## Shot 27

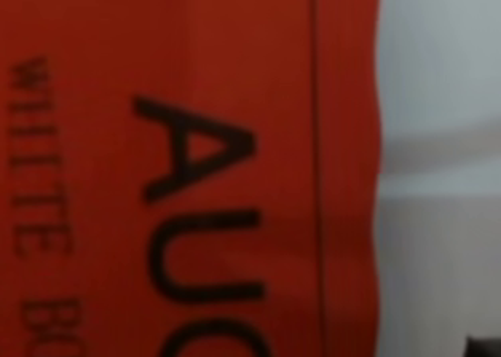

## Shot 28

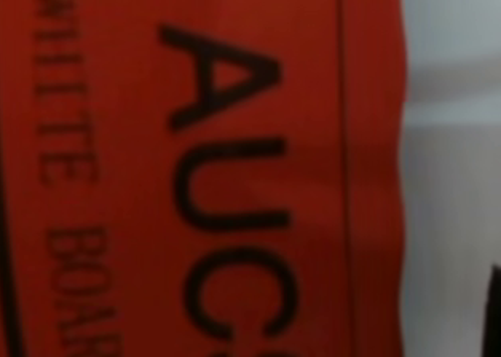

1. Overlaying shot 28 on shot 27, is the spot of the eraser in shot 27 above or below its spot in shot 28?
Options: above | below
below
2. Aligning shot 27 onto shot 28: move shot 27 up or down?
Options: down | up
up
